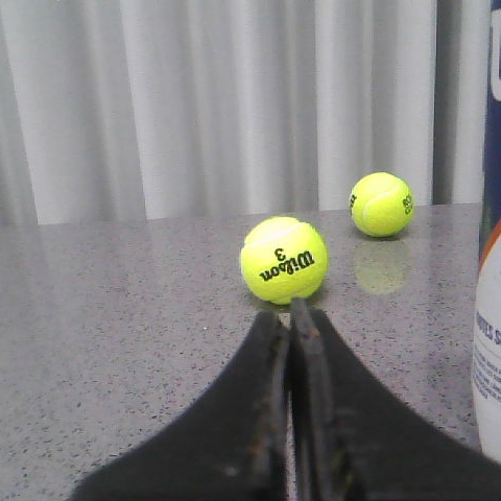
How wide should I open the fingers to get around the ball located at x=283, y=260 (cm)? I'd say 6.5 centimeters.
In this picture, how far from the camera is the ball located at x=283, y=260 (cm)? I'd say 36.8 centimeters.
